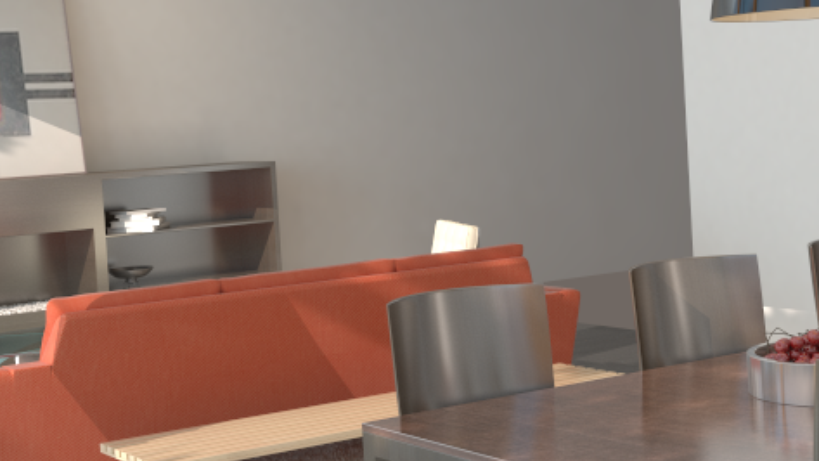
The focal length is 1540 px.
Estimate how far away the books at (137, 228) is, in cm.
1009.7
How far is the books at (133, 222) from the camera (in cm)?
1009.6
